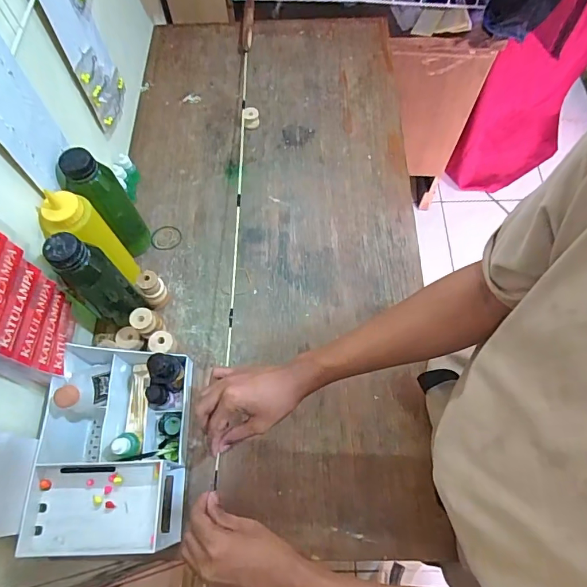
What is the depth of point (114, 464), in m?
0.469
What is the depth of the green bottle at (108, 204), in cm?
60.5
